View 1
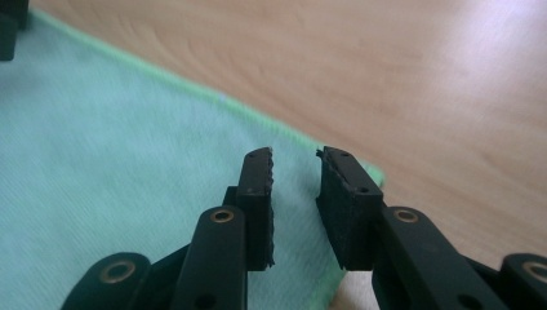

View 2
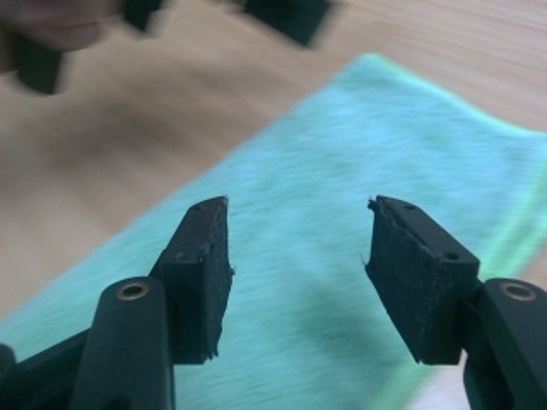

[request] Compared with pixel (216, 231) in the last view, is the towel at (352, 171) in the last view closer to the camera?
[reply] nope
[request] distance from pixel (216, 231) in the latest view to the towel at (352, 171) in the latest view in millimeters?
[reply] 117 mm
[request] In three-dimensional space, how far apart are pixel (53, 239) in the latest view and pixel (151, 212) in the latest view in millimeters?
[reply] 50 mm
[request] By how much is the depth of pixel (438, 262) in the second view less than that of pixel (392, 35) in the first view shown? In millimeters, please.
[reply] 99 mm
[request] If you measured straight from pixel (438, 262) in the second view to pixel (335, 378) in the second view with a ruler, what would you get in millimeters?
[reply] 80 mm
